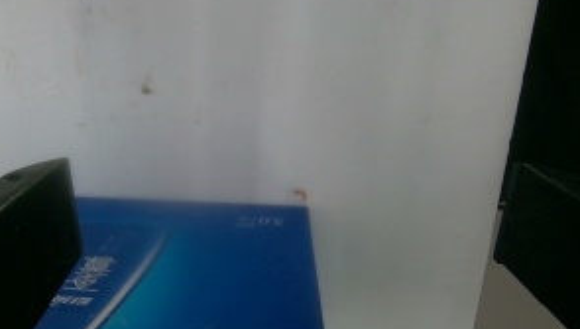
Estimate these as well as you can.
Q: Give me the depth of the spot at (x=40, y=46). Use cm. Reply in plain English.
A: The spot at (x=40, y=46) lies at roughly 28.1 cm from the camera.
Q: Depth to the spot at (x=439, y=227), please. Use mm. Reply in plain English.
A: The spot at (x=439, y=227) lies at roughly 338 mm from the camera.
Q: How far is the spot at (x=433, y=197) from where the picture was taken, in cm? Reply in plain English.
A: Measured from the camera, the spot at (x=433, y=197) is 32.9 cm away.
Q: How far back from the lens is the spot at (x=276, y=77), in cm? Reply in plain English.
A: Relative to the camera, the spot at (x=276, y=77) sits at a depth of 29.5 cm.
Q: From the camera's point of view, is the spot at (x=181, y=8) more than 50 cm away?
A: no
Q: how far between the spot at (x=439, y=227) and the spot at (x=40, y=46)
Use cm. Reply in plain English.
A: Going straight from the spot at (x=439, y=227) to the spot at (x=40, y=46) covers 32.1 cm.
